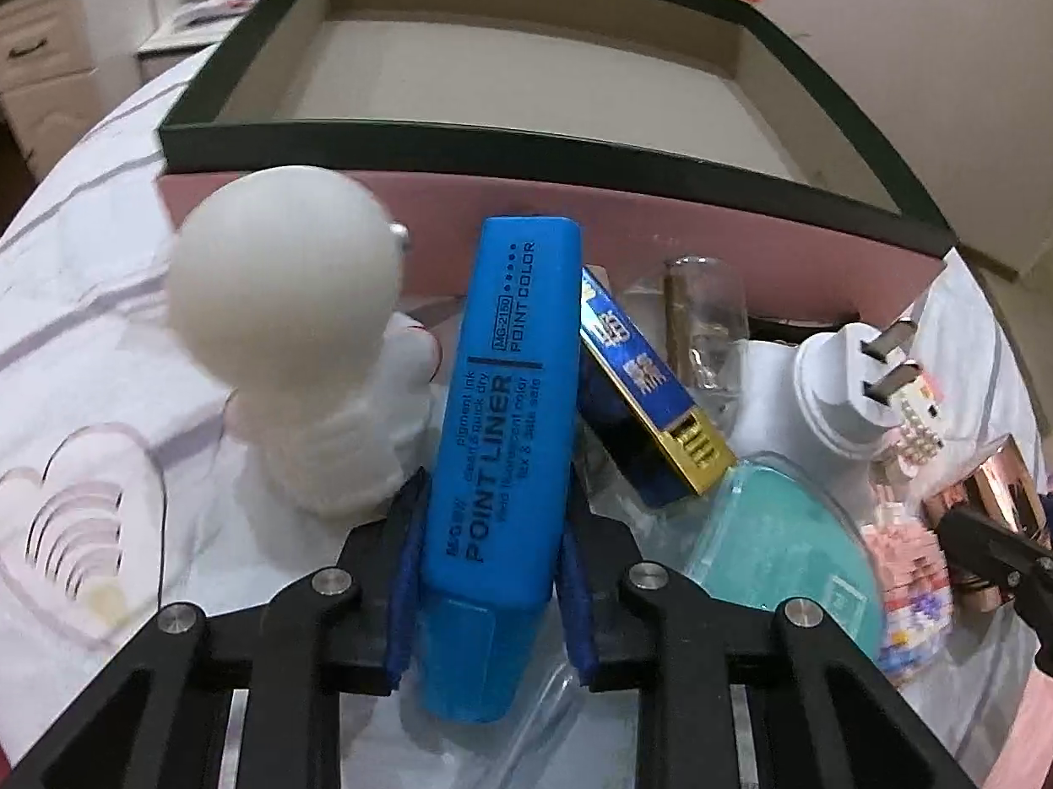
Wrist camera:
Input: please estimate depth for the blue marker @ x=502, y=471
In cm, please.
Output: About 8.8 centimeters
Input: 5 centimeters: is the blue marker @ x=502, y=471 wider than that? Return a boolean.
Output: False
